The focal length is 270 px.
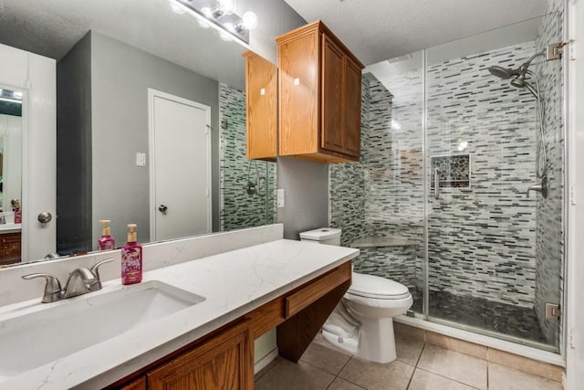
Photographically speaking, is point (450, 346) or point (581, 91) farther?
point (450, 346)

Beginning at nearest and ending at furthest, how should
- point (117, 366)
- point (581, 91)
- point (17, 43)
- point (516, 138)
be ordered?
point (117, 366)
point (17, 43)
point (581, 91)
point (516, 138)

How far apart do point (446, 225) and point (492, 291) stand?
69 centimetres

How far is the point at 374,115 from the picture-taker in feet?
9.25

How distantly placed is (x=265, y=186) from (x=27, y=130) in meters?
1.13

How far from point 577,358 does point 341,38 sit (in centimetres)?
258

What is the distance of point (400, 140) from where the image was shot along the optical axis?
2.65 metres

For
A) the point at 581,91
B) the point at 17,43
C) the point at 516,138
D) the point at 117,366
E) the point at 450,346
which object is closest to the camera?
the point at 117,366

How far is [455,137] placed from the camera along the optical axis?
2.45m

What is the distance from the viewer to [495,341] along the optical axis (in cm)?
182

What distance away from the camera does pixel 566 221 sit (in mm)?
1547

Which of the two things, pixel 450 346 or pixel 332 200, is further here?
pixel 332 200

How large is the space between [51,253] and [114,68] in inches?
27.7

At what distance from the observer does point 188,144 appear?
1271mm

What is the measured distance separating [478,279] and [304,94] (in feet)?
7.50

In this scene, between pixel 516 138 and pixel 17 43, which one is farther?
pixel 516 138

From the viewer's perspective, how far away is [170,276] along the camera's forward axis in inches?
40.1

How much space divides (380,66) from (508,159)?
1.42 m

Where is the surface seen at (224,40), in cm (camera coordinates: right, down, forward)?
(-37, -86, 148)

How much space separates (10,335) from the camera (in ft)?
2.22

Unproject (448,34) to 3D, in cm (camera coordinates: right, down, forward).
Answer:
(130, -133, 221)

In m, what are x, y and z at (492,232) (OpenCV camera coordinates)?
(1.79, 0.33, 2.38)

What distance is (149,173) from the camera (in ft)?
3.67
